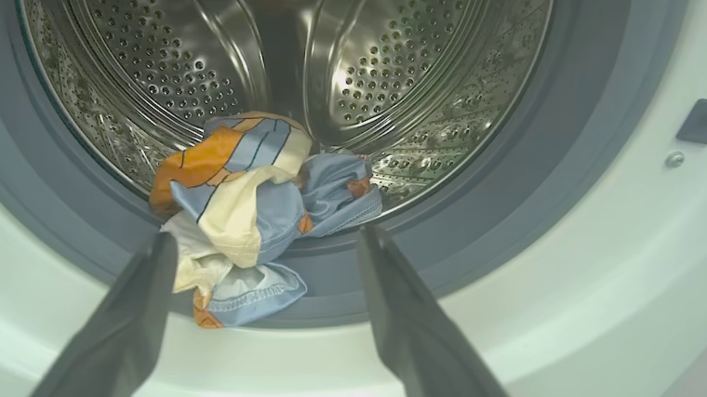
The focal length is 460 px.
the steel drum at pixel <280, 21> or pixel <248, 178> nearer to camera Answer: pixel <248, 178>
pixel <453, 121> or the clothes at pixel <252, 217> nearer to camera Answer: clothes at pixel <252, 217>
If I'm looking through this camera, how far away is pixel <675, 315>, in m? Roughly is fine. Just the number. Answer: 0.31
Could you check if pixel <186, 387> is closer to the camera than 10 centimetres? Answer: no
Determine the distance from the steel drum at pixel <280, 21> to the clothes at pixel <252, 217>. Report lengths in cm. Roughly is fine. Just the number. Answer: 35
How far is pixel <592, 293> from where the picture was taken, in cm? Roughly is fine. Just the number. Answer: 30
